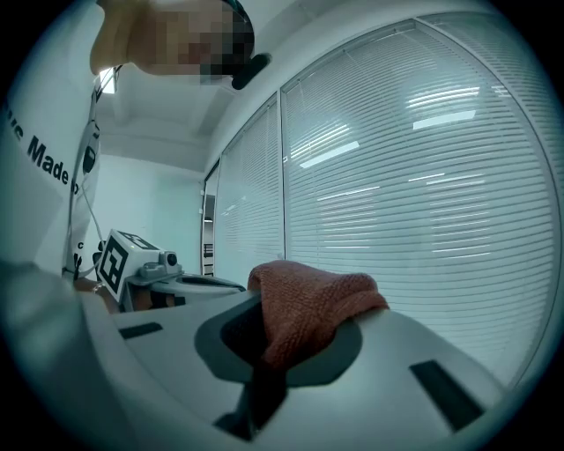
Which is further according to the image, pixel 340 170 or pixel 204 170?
pixel 204 170

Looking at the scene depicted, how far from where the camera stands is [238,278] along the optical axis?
931 millimetres

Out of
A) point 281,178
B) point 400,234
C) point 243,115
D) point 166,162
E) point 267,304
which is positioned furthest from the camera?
point 166,162

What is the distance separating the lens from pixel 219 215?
1267 millimetres

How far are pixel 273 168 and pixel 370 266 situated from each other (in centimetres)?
66.1

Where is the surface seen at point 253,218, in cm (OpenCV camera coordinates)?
(-18.3, -2.8, 83.2)

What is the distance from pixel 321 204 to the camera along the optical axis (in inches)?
20.10

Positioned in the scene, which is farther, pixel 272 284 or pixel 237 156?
pixel 237 156

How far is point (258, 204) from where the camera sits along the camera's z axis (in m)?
0.804

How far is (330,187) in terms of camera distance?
0.487 m

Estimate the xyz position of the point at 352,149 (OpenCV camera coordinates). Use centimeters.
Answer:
(26.1, -27.3, 42.1)

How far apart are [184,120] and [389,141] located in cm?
293.8

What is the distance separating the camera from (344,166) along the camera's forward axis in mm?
446

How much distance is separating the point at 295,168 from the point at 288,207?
0.192 meters

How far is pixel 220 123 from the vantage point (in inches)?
66.47

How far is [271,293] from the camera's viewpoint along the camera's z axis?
0.259 feet

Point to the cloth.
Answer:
(308, 303)

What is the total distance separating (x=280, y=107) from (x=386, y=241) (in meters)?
0.955
